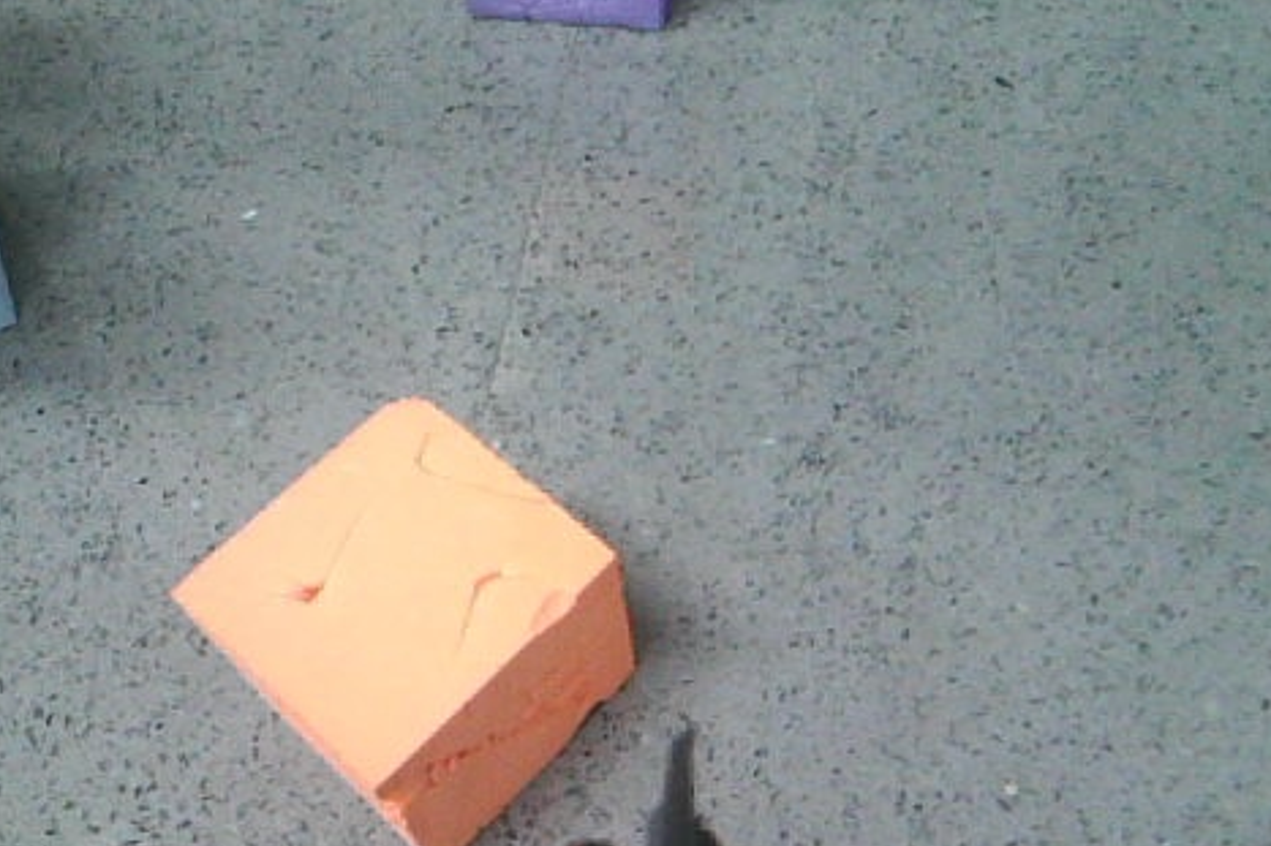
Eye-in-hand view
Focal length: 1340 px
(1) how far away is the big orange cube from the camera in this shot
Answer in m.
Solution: 0.251m or so.
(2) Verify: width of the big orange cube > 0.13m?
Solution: No.
